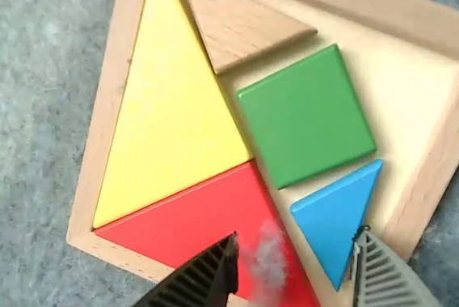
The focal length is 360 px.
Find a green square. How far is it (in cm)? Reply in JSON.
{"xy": [309, 128], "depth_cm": 11.8}
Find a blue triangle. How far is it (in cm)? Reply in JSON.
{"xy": [329, 215], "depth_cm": 12.4}
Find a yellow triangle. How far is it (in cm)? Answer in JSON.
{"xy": [176, 138], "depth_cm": 12.7}
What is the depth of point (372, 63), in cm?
11.6
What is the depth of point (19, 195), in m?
0.153
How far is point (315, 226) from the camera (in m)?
0.126
